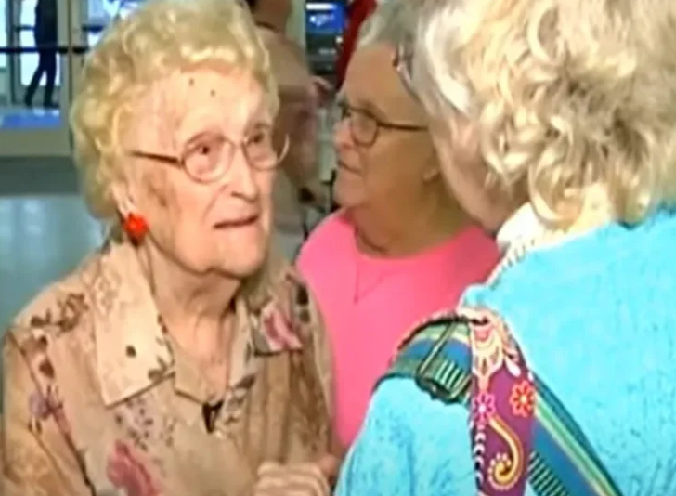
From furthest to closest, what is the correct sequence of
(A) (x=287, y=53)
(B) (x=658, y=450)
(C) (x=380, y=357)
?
(A) (x=287, y=53), (C) (x=380, y=357), (B) (x=658, y=450)

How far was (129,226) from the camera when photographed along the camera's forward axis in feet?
6.61

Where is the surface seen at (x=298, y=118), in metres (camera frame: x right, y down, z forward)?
(-0.10, -0.34, 3.84)

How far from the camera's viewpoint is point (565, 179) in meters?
1.30

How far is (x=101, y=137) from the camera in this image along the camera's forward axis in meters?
1.99

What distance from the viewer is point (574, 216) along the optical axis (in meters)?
1.30

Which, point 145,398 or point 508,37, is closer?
point 508,37

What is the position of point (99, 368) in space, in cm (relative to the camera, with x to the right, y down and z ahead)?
(-31, 16, 193)

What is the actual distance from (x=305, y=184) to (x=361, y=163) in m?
1.67

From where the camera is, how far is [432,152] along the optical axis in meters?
2.53

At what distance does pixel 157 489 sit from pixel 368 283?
72 centimetres

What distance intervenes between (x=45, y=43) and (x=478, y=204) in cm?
1343

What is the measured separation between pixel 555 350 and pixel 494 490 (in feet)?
0.43

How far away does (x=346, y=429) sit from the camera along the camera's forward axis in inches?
91.4

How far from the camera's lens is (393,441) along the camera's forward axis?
125 centimetres

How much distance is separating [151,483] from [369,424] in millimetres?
724

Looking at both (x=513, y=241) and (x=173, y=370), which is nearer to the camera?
(x=513, y=241)

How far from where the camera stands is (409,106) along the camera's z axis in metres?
2.49

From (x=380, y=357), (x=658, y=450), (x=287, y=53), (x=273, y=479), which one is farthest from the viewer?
(x=287, y=53)

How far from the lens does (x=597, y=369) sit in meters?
1.25

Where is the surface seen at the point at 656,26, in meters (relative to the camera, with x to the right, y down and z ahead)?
(0.28, -0.19, 1.29)

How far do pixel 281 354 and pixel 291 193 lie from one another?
6.34ft

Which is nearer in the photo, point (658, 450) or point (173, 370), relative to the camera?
point (658, 450)
